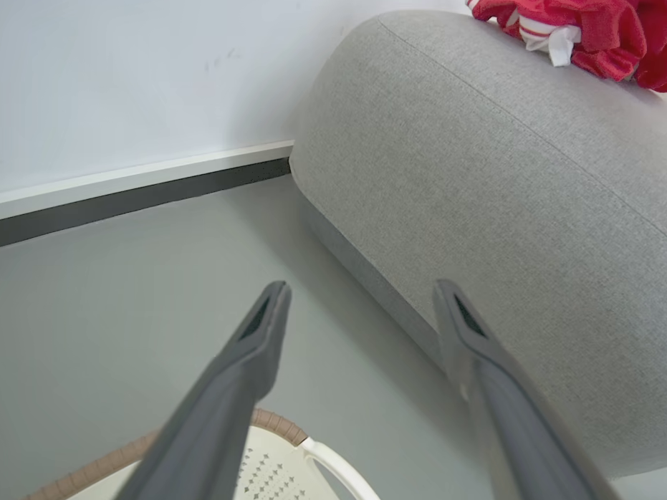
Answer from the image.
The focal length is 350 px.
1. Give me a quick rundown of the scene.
A big grey upholstered piece, likely a sofa, sits on a plain grey floor near a white wall, with crumpled red and white fabric on top of it. A cream basket with a brown rim is partly in view below. Two grey gripper fingers reach in from the bottom edge, open and with nothing between them.
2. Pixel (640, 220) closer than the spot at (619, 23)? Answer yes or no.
Yes
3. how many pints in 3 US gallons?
3 US gallons is 24 US pints.
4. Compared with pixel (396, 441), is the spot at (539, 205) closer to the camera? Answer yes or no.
Yes
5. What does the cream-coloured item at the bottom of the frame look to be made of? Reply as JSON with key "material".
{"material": "plastic"}
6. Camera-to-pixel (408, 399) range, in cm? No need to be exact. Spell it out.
Forty-three centimetres
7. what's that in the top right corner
crumpled red and white fabric
